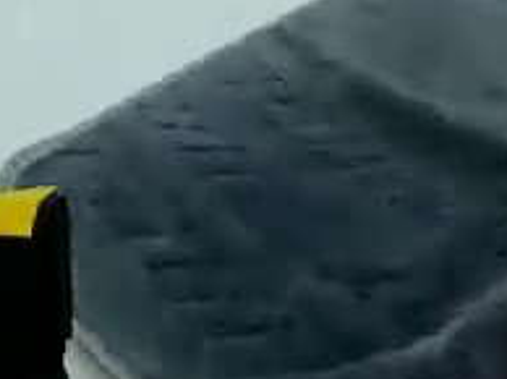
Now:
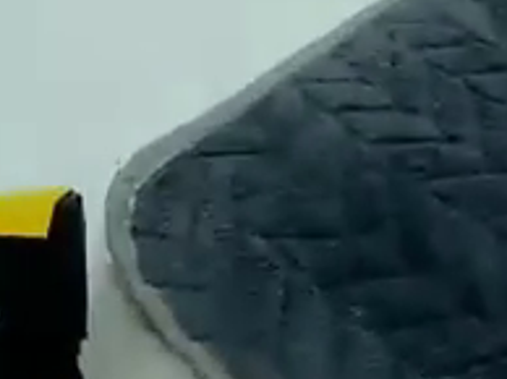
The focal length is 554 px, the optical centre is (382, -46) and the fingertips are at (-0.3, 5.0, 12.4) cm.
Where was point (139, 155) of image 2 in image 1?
[4, 168]
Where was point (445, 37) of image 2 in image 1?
[250, 77]
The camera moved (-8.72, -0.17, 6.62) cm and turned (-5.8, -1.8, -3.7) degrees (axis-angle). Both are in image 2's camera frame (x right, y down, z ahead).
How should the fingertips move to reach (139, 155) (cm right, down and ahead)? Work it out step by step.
Same point in image 1: (4, 168)
Lens distortion: too large to triangulate
Depth ≈ 14.6 cm
Right of the camera ≈ -7.2 cm
Down from the camera ≈ 6.0 cm
From the fingertips = (right, down, depth) - fingertips = (-7.2, 6.0, 14.6) - (-0.3, 5.0, 12.4) = (-6.9, 1.0, 2.2) cm
Between the fingers? no
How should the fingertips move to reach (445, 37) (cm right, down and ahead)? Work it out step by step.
Same point in image 1: (250, 77)
Lens distortion: small
With the camera's turn undone = (250, 77) rotated by (5.8, 1.8, 3.7) degrees = (265, 11)
Shift in x = 265 - 445 = -180 px
Pixels from centre = 265 - 382 = -117 px
Depth = (focal length · move right - pixels from centre · move ahead) / shift = (554 · (-8.72) - (-117) · 6.62) / (-180) = (-4830.88 - (-774.54)) / (-180) = -4056.34 / (-180) = 22.5 cm
Right of the camera = (x - centre x) · depth / focal length = (445 - 382) · 22.5 / 554 = 2.6 cm
Down from the camera = (y - centre y) · depth / focal length = (37 - (-46)) · 22.5 / 554 = 3.4 cm
From the fingertips = (right, down, depth) - fingertips = (2.6, 3.4, 22.5) - (-0.3, 5.0, 12.4) = (2.9, -1.6, 10.1) cm
Between the fingers? no
